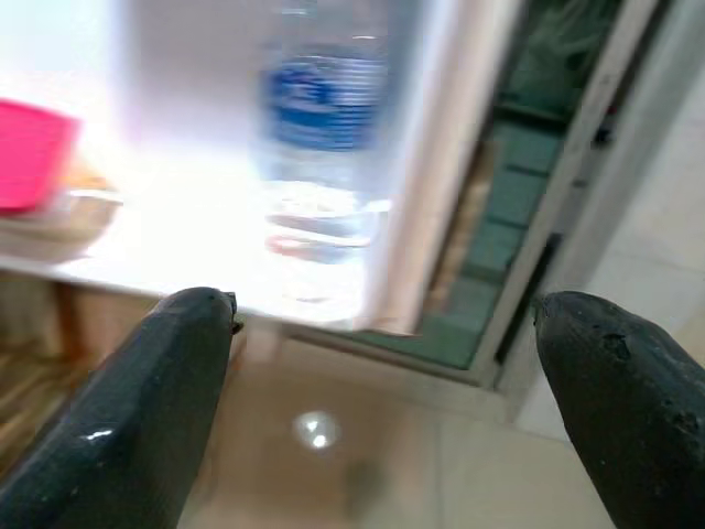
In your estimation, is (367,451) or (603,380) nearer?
(603,380)

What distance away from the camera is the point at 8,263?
0.819 ft

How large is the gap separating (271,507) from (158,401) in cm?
90.3

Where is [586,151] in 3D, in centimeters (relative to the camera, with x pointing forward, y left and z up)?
(85.0, -45.4, 21.1)

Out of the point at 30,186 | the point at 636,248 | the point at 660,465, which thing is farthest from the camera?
the point at 636,248

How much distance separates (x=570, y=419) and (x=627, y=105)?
92.3 centimetres

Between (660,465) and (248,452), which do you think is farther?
(248,452)

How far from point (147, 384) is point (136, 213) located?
0.230m

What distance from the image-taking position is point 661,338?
75 mm

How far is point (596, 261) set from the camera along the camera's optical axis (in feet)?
2.875

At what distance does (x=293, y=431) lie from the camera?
0.966 metres

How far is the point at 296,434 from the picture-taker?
960 millimetres

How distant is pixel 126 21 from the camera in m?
0.217

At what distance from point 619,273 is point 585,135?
0.281m

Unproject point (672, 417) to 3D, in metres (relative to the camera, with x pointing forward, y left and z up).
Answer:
(0.061, -0.044, -0.021)

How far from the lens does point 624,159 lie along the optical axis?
0.818 m

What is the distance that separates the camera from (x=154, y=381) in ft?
0.209

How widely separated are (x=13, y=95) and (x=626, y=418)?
299 mm

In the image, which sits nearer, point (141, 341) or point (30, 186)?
point (141, 341)

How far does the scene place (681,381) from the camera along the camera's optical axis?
6.5 cm

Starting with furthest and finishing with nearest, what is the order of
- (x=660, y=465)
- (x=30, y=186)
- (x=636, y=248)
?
(x=636, y=248)
(x=30, y=186)
(x=660, y=465)

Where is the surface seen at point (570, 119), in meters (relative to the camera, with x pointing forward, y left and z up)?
(0.864, -0.430, 0.277)

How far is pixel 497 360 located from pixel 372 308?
901 mm
